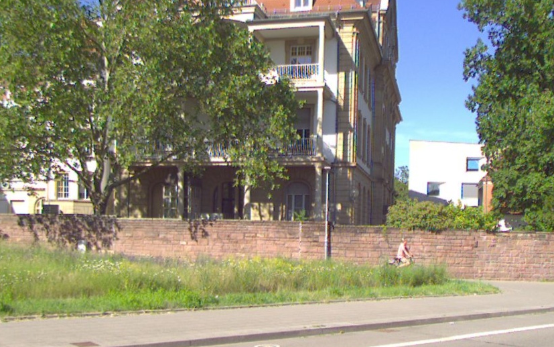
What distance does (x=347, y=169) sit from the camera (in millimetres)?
42564

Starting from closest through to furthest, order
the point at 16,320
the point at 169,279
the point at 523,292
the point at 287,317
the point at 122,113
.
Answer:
the point at 16,320, the point at 287,317, the point at 169,279, the point at 523,292, the point at 122,113

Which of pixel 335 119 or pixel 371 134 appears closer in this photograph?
pixel 335 119

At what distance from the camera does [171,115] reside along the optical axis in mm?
35948

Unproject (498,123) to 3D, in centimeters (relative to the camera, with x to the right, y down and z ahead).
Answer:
(1317, -280, 4059)

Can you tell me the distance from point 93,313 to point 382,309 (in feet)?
21.9

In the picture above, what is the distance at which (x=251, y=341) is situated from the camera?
10.7 m

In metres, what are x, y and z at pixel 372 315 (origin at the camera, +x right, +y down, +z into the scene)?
(2.05, 2.92, 14.04)

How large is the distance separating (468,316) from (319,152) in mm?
25084

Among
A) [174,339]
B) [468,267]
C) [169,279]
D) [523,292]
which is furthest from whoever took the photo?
[468,267]

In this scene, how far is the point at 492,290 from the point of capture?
21.5 meters

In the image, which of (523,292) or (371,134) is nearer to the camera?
(523,292)

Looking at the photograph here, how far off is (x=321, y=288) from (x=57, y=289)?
23.1ft

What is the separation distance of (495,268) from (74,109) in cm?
2241

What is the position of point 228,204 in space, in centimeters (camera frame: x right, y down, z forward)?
(-354, 220, 4836)

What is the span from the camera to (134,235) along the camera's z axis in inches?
1249

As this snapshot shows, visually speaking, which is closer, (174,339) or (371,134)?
(174,339)

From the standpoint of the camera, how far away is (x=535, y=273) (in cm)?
3119

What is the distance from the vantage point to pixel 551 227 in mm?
39038

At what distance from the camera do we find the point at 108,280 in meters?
14.5

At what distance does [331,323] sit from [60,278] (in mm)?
6023

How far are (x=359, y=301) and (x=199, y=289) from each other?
4.44 m

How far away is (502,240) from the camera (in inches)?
1213
